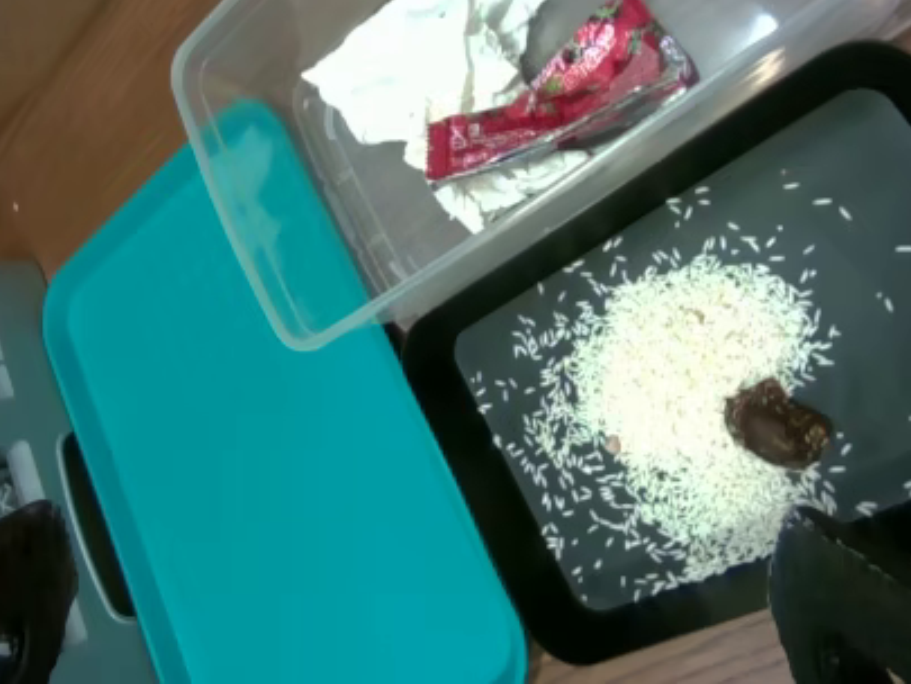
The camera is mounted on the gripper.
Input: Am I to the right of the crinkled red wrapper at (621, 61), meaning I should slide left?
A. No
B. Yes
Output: A.
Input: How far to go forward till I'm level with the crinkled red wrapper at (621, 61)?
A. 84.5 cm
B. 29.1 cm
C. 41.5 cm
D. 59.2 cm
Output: B.
